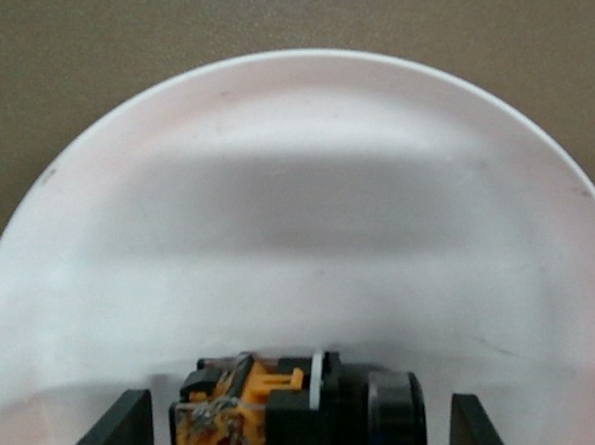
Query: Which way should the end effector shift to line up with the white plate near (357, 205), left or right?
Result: Right.
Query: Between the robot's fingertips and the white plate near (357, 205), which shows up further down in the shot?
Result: The robot's fingertips.
